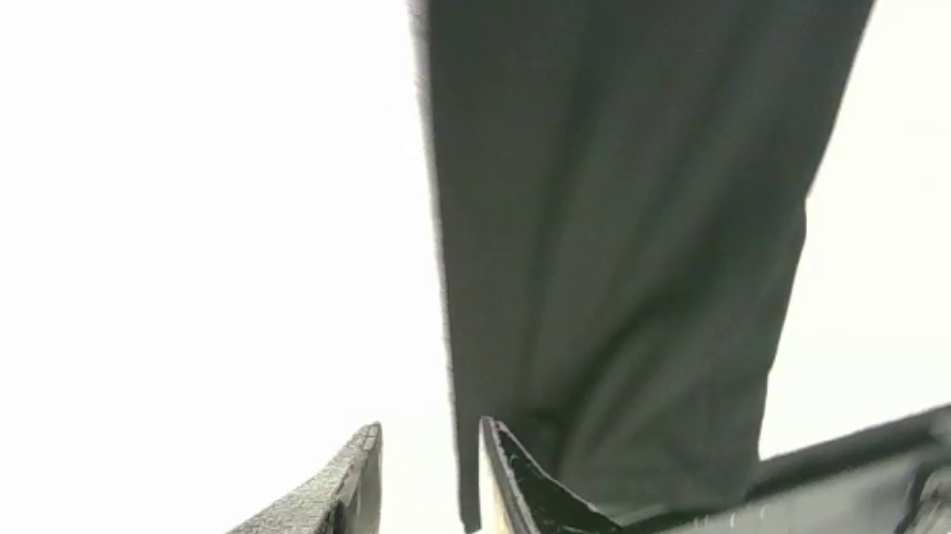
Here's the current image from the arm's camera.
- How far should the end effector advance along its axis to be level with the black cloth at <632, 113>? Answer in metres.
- 0.160 metres
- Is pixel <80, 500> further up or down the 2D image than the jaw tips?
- Down
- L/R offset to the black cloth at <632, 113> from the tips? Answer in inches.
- Right by 3.2 inches
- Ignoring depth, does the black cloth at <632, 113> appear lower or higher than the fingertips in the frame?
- Higher
